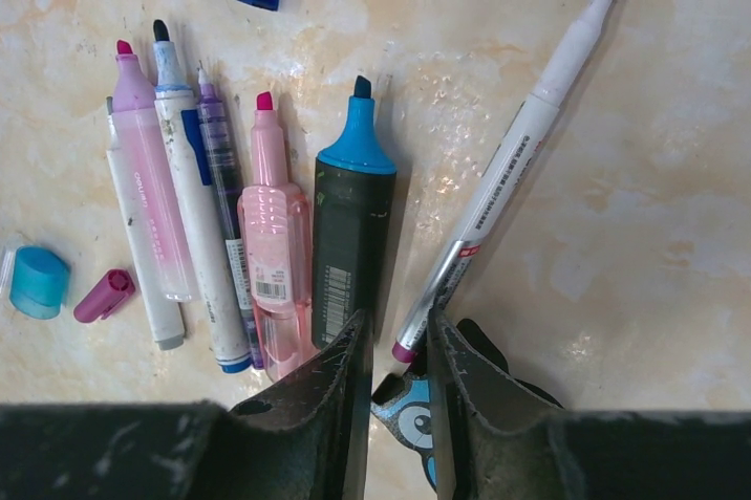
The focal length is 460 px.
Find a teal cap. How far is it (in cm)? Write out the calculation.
Location: (41, 275)
Opposite edges: (34, 318), (45, 249)
Apparent size = sqrt((45 - 34)^2 + (318 - 249)^2) = 70 px
Real size: about 3.7 cm
Distance = focal length * real size / apparent size = 460 * 3.7 / 70 = 24.3 cm
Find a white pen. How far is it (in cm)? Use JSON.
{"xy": [541, 107], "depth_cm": 12.7}
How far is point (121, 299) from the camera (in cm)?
21.7
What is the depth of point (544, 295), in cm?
14.9
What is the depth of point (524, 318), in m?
0.154
